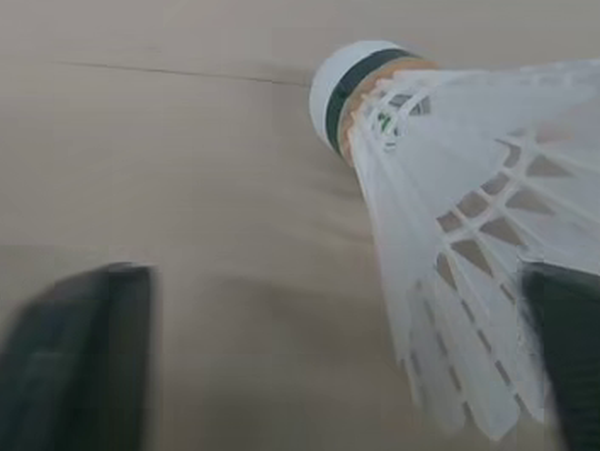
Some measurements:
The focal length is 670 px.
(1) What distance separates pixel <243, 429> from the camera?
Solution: 96mm
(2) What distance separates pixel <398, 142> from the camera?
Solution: 117mm
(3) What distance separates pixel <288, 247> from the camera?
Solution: 126mm
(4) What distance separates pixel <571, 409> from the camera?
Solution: 86mm
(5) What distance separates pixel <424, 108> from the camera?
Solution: 120mm
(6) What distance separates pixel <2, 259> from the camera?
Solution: 115mm
